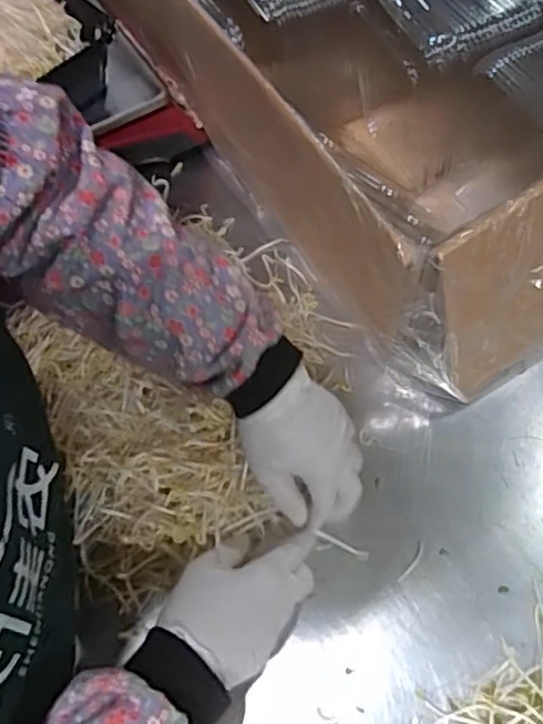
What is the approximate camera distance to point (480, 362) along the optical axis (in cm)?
50.7

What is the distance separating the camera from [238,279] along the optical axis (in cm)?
46.0

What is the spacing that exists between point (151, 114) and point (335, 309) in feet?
0.843

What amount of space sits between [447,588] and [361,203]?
317mm

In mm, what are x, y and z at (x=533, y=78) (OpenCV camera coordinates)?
(213, -231, 467)

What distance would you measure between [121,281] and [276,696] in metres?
0.324

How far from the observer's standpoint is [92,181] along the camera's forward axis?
404mm

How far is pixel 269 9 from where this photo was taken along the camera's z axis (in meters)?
0.536

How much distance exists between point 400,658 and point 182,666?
0.597 ft

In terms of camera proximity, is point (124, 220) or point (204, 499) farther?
point (204, 499)

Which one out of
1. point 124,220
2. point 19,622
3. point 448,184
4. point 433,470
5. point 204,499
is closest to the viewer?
point 19,622

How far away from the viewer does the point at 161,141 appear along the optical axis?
0.646 meters

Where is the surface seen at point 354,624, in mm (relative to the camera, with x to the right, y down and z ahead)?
(69, 199, 520)

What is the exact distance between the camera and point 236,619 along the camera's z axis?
1.424 feet

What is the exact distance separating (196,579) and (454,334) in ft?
0.787

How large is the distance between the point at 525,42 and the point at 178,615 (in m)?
0.509

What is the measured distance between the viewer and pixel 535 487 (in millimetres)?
546

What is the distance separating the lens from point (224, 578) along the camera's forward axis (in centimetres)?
44.8

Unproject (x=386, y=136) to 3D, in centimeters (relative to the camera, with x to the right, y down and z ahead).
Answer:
(13.1, -25.7, 68.6)

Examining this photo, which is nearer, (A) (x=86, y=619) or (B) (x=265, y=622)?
(B) (x=265, y=622)

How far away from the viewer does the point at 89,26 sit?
22.16 inches

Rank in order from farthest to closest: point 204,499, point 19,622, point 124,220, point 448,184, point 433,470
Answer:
1. point 448,184
2. point 433,470
3. point 204,499
4. point 124,220
5. point 19,622

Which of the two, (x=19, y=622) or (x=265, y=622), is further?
(x=265, y=622)
